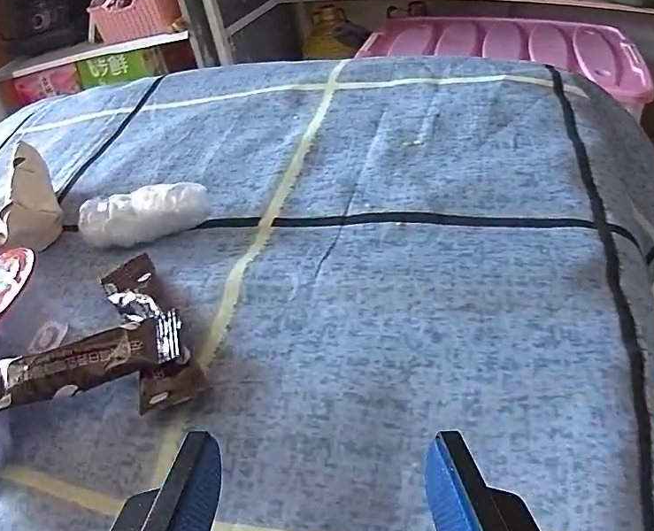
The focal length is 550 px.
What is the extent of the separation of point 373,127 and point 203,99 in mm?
158

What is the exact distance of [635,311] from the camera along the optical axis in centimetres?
18.9

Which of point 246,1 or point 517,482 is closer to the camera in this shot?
point 517,482

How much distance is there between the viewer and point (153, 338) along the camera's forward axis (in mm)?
200

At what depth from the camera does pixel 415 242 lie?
0.775 ft

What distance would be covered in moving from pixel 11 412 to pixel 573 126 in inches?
13.11

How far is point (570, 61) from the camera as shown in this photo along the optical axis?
0.837 m

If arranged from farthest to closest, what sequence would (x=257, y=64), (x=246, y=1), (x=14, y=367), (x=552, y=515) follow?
(x=246, y=1) > (x=257, y=64) > (x=14, y=367) > (x=552, y=515)

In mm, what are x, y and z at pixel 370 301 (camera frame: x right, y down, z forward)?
(17, 14, 210)

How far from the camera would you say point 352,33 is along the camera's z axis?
48.71 inches

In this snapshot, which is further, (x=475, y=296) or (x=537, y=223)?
(x=537, y=223)

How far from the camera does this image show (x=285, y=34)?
129.7 centimetres

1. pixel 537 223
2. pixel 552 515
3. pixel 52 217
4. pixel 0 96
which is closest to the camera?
pixel 552 515

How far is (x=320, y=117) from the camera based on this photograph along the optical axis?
34.7cm

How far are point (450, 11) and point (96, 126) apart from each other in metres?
0.977

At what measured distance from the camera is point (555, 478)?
143mm

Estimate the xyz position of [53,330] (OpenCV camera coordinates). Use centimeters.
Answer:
(-13.0, 2.9, 23.5)

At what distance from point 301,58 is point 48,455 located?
1312 mm

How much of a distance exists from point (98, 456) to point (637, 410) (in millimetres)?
189

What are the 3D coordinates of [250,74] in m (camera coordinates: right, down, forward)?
(-0.061, -0.157, 0.425)

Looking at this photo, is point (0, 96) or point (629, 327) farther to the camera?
point (0, 96)

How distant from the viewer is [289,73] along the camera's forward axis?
1.337 ft

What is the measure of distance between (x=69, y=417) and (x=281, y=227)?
132 mm
